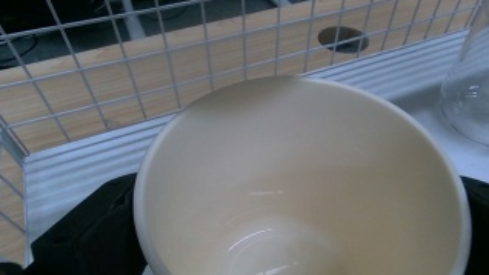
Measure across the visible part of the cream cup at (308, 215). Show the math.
Actual span ≈ 7.7 cm
Opposite edges: (134, 215), (469, 215)
Span in pixels = 469 − 134 = 335 px
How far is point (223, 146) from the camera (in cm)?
10.7
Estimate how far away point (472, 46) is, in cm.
18.5
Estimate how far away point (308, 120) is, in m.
0.110
